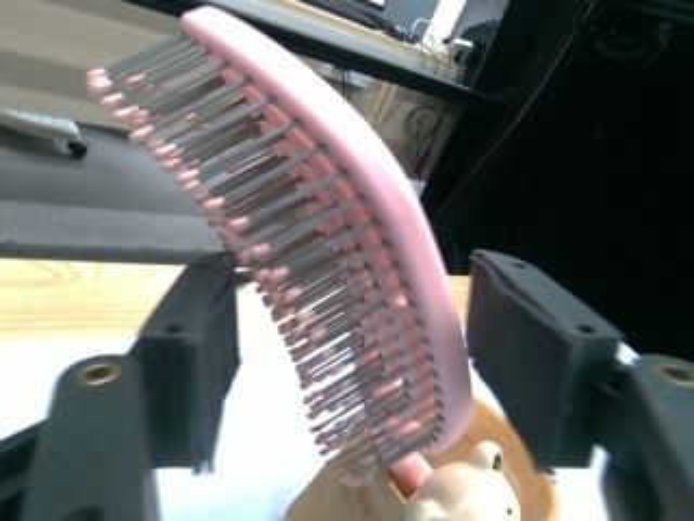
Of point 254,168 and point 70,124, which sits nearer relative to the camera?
point 254,168

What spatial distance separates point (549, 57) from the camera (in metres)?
1.214

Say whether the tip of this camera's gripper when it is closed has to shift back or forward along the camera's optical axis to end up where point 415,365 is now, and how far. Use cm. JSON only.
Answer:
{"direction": "back", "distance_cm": 2.6}

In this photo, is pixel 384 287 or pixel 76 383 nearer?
pixel 76 383

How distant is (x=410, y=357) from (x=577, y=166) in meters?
1.486

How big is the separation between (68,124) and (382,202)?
1.766m

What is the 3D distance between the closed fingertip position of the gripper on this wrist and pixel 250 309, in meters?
0.215

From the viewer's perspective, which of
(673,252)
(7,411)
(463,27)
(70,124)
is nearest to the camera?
(7,411)

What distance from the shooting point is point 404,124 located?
5.161 feet

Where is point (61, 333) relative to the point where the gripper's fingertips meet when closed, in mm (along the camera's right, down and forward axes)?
(-152, 32, 125)

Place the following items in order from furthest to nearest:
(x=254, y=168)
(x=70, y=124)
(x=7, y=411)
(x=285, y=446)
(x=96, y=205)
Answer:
(x=70, y=124) → (x=96, y=205) → (x=285, y=446) → (x=7, y=411) → (x=254, y=168)

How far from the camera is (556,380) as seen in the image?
7.7 cm

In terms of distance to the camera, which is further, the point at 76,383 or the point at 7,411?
the point at 7,411

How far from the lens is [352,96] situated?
4.638ft

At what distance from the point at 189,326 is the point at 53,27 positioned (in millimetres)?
1199

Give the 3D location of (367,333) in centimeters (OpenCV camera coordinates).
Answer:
(0.4, 1.3, 8.8)

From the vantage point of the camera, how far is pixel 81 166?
152.6 centimetres

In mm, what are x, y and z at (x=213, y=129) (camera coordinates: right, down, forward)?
(-23, -23, 81)

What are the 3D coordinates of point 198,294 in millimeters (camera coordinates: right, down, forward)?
(-26, 6, 81)

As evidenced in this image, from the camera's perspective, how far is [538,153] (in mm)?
1368

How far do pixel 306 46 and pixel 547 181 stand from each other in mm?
852

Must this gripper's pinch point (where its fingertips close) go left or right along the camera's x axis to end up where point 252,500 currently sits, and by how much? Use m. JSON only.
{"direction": "left", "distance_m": 0.041}

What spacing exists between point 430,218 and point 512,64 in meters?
0.475

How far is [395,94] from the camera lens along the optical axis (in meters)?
1.484

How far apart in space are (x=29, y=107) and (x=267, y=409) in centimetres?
114.1

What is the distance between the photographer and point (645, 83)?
1.234m

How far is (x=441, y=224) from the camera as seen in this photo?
57.30 inches
